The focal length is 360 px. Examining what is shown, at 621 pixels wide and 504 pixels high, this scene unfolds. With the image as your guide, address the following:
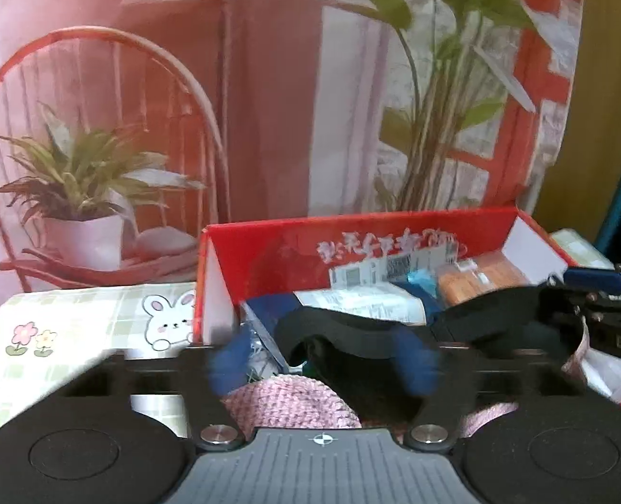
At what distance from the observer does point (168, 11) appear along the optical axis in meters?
0.289

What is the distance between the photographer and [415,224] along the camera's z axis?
0.295 metres

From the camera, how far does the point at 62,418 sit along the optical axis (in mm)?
54

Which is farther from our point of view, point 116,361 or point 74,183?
point 74,183

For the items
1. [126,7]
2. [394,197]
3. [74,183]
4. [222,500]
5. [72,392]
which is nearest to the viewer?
[222,500]

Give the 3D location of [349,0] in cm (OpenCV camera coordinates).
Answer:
(4.0, -27.7, 31.7)

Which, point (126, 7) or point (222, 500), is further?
point (126, 7)

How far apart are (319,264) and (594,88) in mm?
529

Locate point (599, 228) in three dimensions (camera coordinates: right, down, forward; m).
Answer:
(0.626, -0.045, 0.581)

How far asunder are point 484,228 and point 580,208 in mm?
431

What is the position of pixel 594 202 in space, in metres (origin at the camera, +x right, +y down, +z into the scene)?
(0.570, -0.095, 0.538)

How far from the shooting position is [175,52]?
0.319 m

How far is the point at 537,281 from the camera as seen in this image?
10.76 inches

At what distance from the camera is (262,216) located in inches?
18.51

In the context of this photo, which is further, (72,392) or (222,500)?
(72,392)

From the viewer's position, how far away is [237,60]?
33.9 cm

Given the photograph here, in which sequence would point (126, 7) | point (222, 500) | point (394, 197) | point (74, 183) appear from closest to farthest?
point (222, 500) → point (126, 7) → point (74, 183) → point (394, 197)

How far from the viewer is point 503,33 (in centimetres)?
34.8

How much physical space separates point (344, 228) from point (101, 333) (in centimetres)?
27.5

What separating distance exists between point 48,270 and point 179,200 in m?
0.276

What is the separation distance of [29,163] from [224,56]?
0.302 meters

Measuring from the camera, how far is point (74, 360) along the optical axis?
0.959ft

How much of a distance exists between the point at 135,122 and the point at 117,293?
0.202 m
